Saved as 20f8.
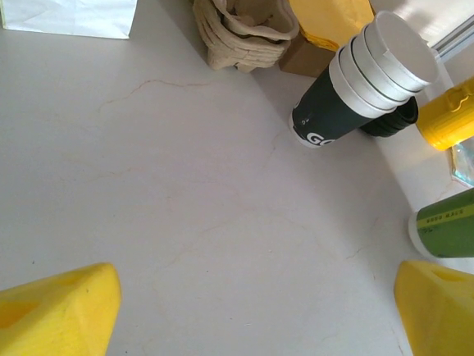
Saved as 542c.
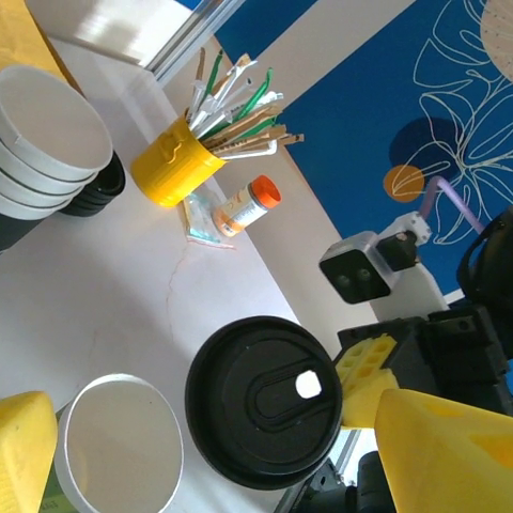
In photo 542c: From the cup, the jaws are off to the right as seen in the photo.
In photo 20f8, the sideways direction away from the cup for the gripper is left.
